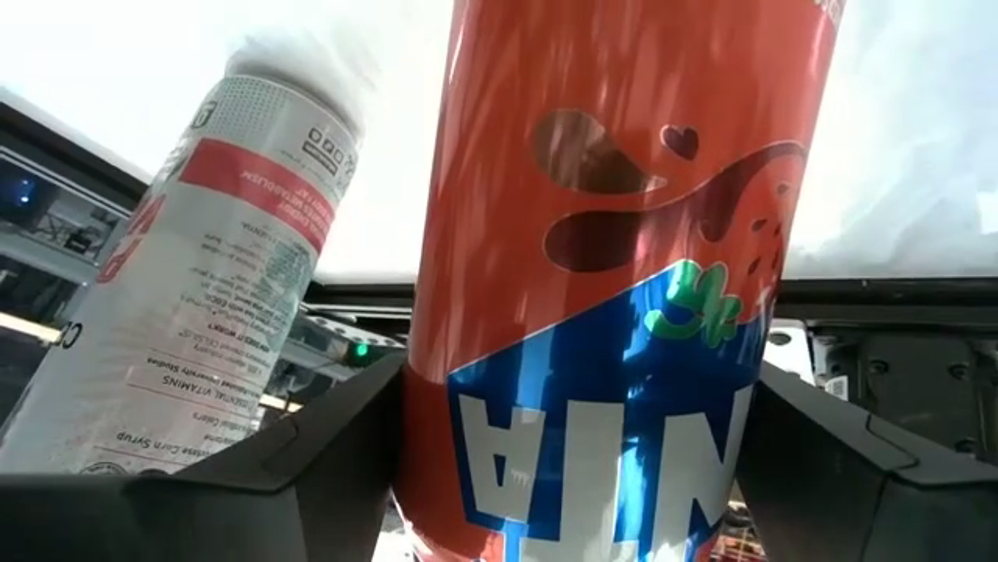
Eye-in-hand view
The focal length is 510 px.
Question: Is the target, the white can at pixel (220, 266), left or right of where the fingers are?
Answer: left

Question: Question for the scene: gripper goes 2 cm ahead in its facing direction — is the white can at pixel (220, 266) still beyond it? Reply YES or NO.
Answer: YES

